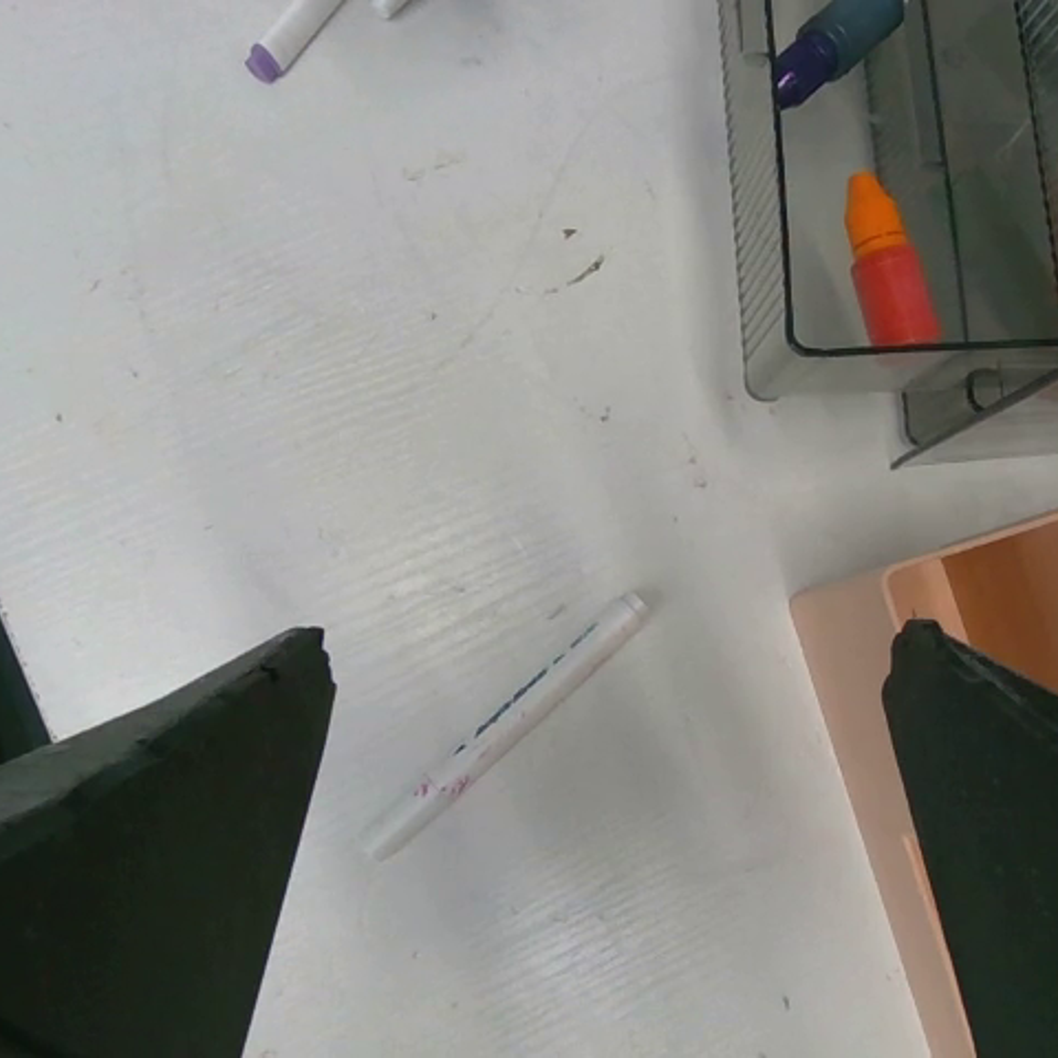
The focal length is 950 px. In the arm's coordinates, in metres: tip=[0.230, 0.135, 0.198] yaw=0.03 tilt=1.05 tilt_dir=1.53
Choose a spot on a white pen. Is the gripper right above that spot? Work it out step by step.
White pen: pixel (591, 649)
Where the gripper would land: (553, 676)
Error right in the picture ≈ 0.013 m
Error up in the picture ≈ 0.009 m
Picture right, in the arm's axes = (cos(yaw), sin(yaw)) = (cos(0.03), sin(0.03)) = (1.000, 0.030)
Picture up, in the arm's axes = (-sin(yaw), cos(yaw)) = (-0.030, 1.000)
Move = error right × picture right + error up × picture up = 0.013 × (1.000, 0.030) + 0.009 × (-0.030, 1.000) = (0.013, 0.009) m
New position = tip + move = (0.230, 0.135) + (0.013, 0.009) = (0.243, 0.144) m
Length of the move = √(0.013² + 0.009²) = 0.016 m
Lined up (within 0.02 m)? 0.016 < 0.02, so yes
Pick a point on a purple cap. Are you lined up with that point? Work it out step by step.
Purple cap: pixel (805, 60)
Where the gripper would land: (553, 676)
Error right in the picture ≈ 0.074 m
Error up in the picture ≈ 0.188 m
Picture right, in the arm's axes = (cos(yaw), sin(yaw)) = (cos(0.03), sin(0.03)) = (1.000, 0.030)
Picture up, in the arm's axes = (-sin(yaw), cos(yaw)) = (-0.030, 1.000)
Move = error right × picture right + error up × picture up = 0.074 × (1.000, 0.030) + 0.188 × (-0.030, 1.000) = (0.068, 0.190) m
New position = tip + move = (0.230, 0.135) + (0.068, 0.190) = (0.298, 0.325) m
Length of the move = √(0.068² + 0.190²) = 0.202 m
Lined up (within 0.02 m)? 0.202 ≥ 0.02, so no
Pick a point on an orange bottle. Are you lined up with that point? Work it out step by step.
Orange bottle: pixel (891, 276)
Where the gripper would land: (553, 676)
Error right in the picture ≈ 0.098 m
Error up in the picture ≈ 0.118 m
Picture right, in the arm's axes = (cos(yaw), sin(yaw)) = (cos(0.03), sin(0.03)) = (1.000, 0.030)
Picture up, in the arm's axes = (-sin(yaw), cos(yaw)) = (-0.030, 1.000)
Move = error right × picture right + error up × picture up = 0.098 × (1.000, 0.030) + 0.118 × (-0.030, 1.000) = (0.094, 0.121) m
New position = tip + move = (0.230, 0.135) + (0.094, 0.121) = (0.324, 0.256) m
Length of the move = √(0.094² + 0.121²) = 0.153 m
Lined up (within 0.02 m)? 0.153 ≥ 0.02, so no
